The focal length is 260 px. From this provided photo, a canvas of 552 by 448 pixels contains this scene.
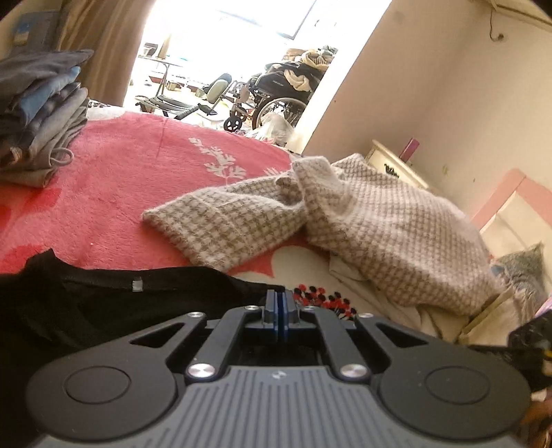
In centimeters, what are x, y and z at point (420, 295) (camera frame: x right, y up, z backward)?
(19.0, -7.7, -30.0)

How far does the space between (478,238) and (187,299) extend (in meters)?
0.50

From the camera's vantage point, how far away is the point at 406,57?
48.55 inches

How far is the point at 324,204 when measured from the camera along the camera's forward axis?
0.32 m

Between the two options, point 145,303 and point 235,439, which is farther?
point 145,303

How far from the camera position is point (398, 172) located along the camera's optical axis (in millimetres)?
1311

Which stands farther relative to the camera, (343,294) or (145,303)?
(343,294)

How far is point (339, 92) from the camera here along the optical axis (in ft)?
4.47

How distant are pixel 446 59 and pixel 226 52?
84.57 inches

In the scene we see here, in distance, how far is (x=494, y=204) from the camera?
41.45 inches

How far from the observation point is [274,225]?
12.11 inches

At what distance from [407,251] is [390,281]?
0.06 metres

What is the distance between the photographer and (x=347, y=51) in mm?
1298

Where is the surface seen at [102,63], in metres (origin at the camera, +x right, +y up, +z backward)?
(-0.860, 0.858, -0.826)

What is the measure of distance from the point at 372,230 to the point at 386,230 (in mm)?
33

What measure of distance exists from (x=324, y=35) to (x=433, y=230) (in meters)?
2.42

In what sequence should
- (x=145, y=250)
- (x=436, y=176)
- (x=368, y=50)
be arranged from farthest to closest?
1. (x=436, y=176)
2. (x=368, y=50)
3. (x=145, y=250)

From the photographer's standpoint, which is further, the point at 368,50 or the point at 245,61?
the point at 245,61

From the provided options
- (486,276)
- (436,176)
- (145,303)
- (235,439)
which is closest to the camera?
(235,439)

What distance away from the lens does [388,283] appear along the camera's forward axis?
0.31m

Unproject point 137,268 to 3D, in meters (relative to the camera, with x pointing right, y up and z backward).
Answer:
(-0.129, -0.029, -0.213)

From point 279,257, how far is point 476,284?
31.1 cm

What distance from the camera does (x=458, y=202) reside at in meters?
1.32
